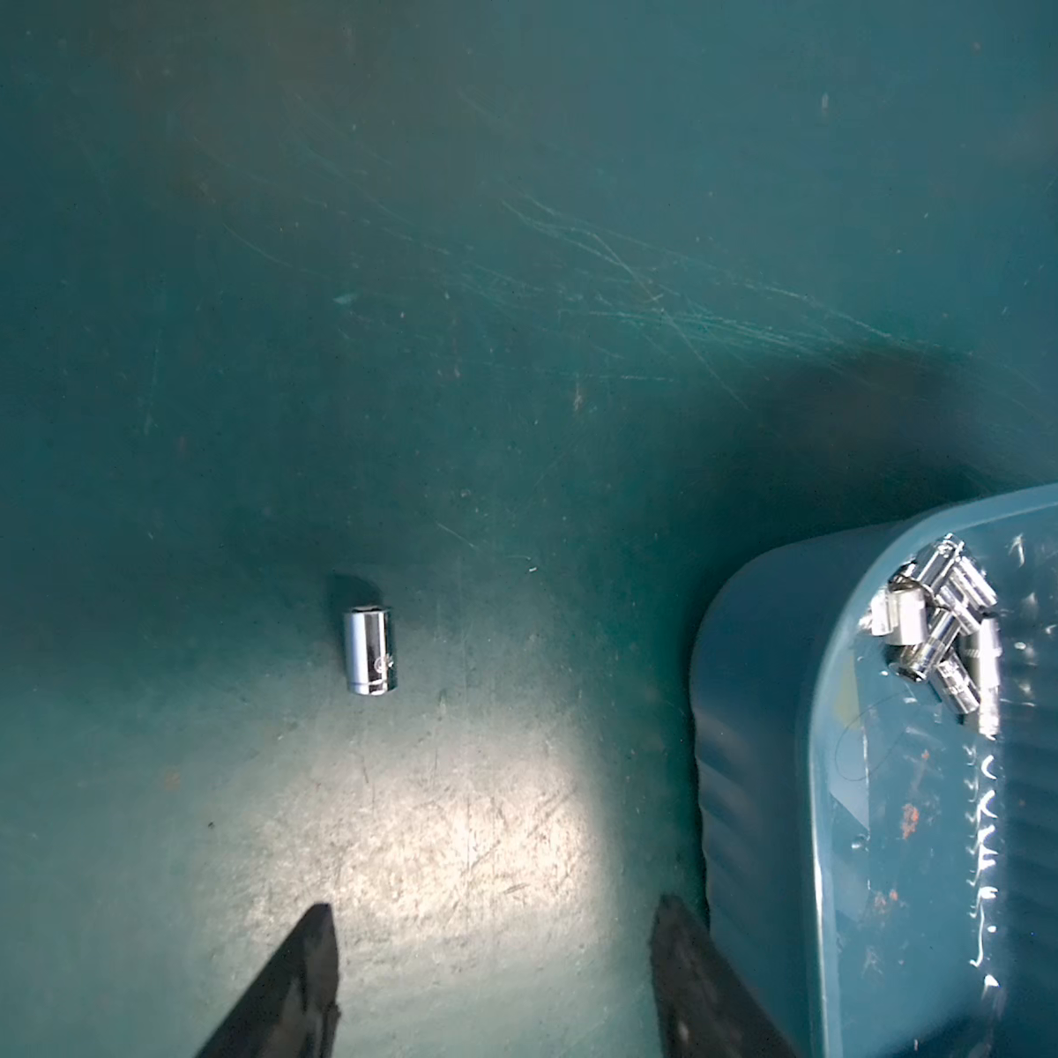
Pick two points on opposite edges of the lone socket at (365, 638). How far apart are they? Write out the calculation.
Actual size ≈ 2.2 cm
Endpoints: (364, 607), (368, 695)
Apparent size = √((368 - 364)² + (695 - 607)²) = 88 px
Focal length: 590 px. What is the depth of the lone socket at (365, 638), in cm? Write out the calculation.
Depth = focal length · actual size / apparent size = 590 · 2.2 / 88 = 14.8 cm
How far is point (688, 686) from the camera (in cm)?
19.4
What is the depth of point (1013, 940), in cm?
24.3
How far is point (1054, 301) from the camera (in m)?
0.232
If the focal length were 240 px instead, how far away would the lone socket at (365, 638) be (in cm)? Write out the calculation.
Depth = focal length · actual size / apparent size = 240 · 2.2 / 88 = 6.0 cm
